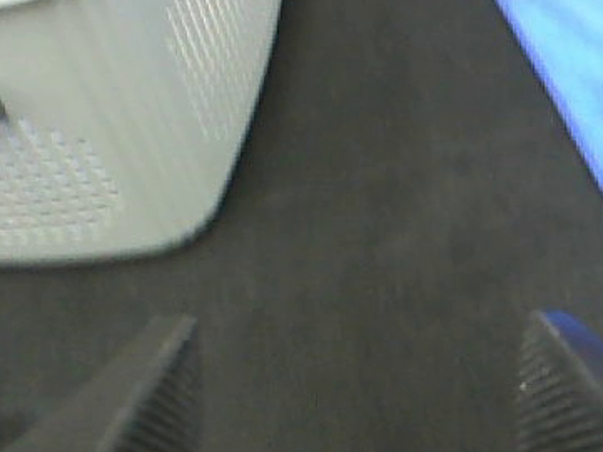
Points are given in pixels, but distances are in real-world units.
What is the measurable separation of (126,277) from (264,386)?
4.26 inches

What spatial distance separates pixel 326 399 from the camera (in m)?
0.399

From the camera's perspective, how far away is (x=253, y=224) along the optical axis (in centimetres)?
47.1

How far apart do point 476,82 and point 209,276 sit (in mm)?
204

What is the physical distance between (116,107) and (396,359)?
17.8 cm

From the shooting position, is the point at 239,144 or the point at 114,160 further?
the point at 239,144

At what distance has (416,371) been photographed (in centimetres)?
39.8

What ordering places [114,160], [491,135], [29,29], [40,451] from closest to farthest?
[40,451] < [29,29] < [114,160] < [491,135]

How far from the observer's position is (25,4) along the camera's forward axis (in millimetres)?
326

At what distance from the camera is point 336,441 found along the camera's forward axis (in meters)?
0.385

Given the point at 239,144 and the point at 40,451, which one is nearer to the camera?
the point at 40,451

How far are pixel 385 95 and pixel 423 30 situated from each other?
0.065 metres

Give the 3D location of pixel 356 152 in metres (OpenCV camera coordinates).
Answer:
(0.033, -0.044, 0.489)

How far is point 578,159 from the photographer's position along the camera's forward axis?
0.454 m

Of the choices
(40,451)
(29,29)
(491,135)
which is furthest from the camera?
(491,135)

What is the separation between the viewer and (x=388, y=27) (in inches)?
21.71

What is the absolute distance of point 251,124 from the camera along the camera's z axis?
0.519 m

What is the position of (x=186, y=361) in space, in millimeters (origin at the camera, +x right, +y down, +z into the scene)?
(-15, 18, 114)

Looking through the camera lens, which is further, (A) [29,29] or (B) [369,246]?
(B) [369,246]

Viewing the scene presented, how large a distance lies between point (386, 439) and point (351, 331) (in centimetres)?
5.9

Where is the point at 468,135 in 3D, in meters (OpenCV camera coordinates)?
(0.099, -0.053, 0.480)

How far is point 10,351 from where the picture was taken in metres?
0.451

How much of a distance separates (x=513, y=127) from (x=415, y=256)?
0.106 m
